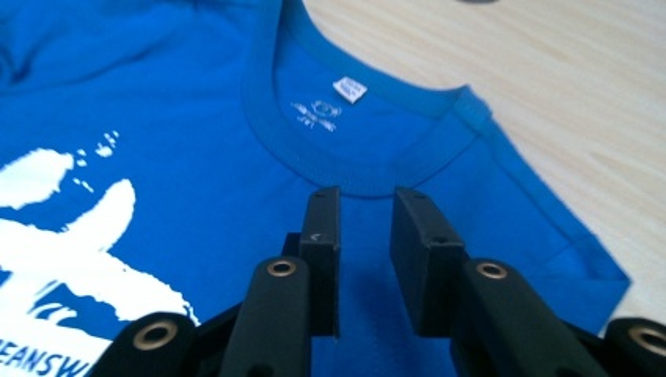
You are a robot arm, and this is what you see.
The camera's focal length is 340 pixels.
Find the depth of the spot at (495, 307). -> 5.7 centimetres
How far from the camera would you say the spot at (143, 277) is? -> 13.3 centimetres
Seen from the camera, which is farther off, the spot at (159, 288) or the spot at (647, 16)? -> the spot at (647, 16)
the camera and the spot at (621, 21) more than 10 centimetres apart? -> yes
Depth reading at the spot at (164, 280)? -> 13.2 centimetres
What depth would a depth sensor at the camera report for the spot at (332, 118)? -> 17.2 centimetres
